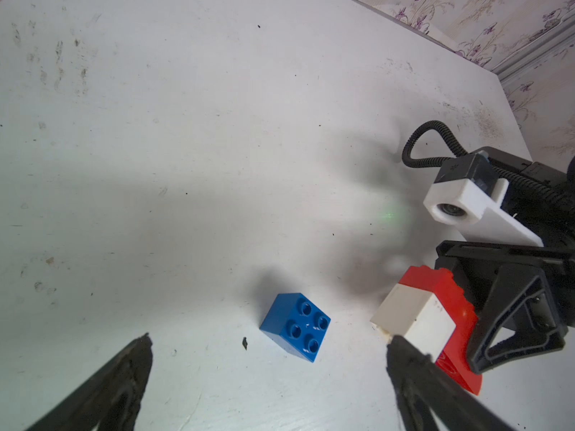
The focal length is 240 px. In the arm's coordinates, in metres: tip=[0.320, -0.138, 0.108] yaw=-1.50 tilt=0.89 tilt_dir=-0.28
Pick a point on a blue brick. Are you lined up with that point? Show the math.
Blue brick: pixel (295, 324)
Going straight down, the gripper lands at: (216, 328)
Gap right in the picture ≈ 0.046 m
Gap up in the picture ≈ 0.004 m
Picture right, in the arm's axes = (cos(yaw), sin(yaw)) = (cos(-1.50), sin(-1.50)) = (0.071, -0.997)
Picture up, in the arm's axes = (-sin(yaw), cos(yaw)) = (0.997, 0.071)
Move = gap right * picture right + gap up * picture up = 0.046 * (0.071, -0.997) + 0.004 * (0.997, 0.071) = (0.007, -0.046) m
Target = tip + move = (0.320, -0.138) + (0.007, -0.046) = (0.327, -0.184) m
Length of the move = sqrt(0.007^2 + (-0.046)^2) = 0.047 m
Lined up (within 0.02 m)? 0.047 >= 0.02, so no
